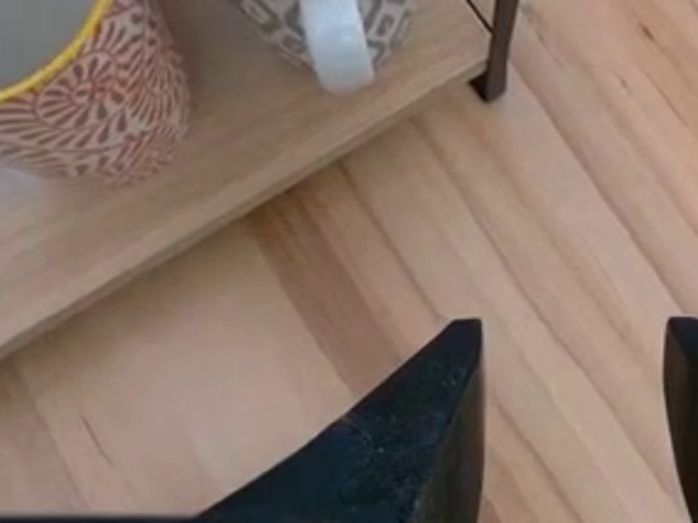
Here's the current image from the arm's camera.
how far is pixel (677, 55) from pixel (561, 516) in real life
Give it in inches.
=> 8.8 inches
Depth estimate for pixel (443, 197), please. Give it in inches.
=> 14.4 inches
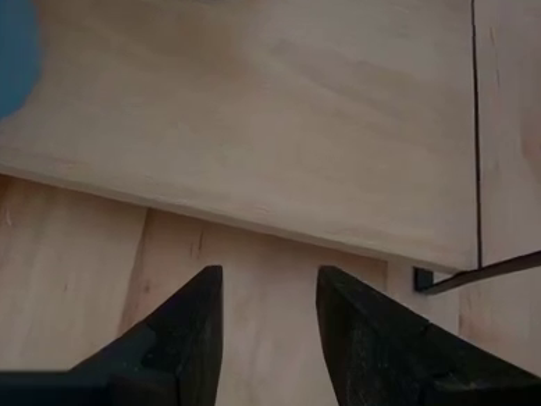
how far is pixel (160, 342) from pixel (499, 188) in real life
Give it in inches.
=> 11.5 inches
Depth estimate for pixel (198, 149), please. Give it in inches.
=> 8.2 inches
